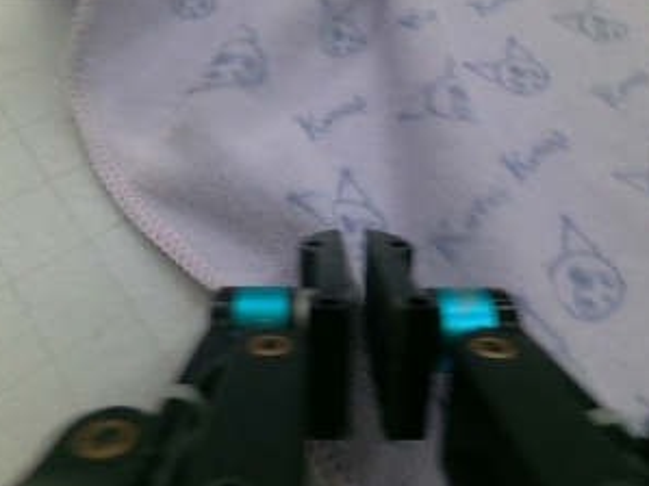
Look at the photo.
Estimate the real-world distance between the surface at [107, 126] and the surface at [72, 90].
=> 20 mm.
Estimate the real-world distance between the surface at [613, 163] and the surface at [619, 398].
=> 72 mm.
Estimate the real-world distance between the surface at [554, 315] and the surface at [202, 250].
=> 75 mm.
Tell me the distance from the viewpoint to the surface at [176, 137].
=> 119 mm.
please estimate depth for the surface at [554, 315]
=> 99 mm.
